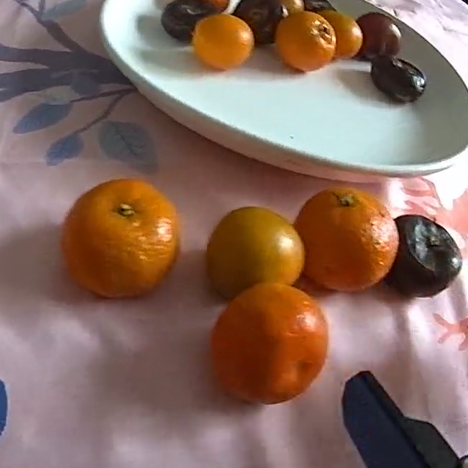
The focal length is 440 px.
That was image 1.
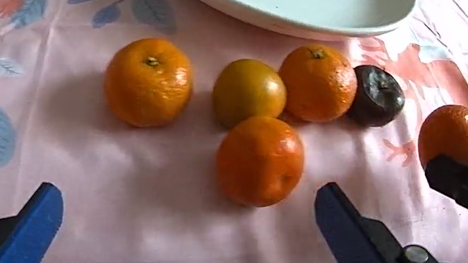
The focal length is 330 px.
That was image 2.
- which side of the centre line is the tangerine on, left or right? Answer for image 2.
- Left
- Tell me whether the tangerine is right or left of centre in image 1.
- Left
